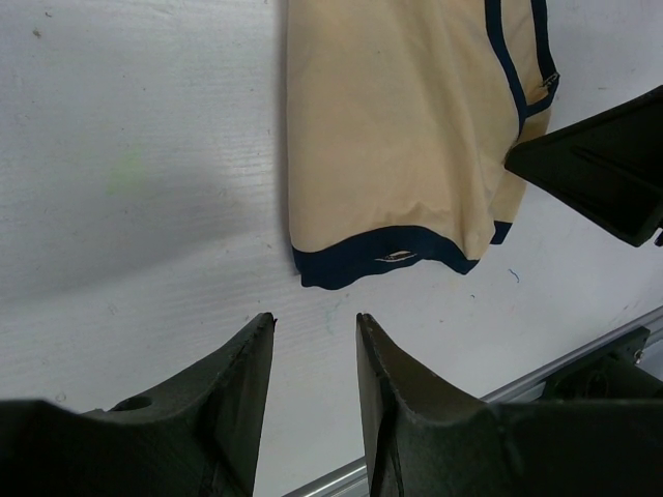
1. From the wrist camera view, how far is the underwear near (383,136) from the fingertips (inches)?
3.8 inches.
